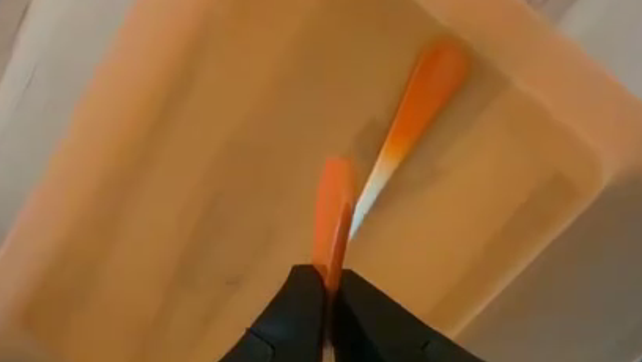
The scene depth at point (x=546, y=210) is 0.224 m.
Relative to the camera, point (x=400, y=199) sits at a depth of 0.221 m.
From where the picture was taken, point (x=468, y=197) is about 0.221 m away.
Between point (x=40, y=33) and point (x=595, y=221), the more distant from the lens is point (x=595, y=221).
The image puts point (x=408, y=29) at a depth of 0.198 m.
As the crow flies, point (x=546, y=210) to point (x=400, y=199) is 0.062 m.
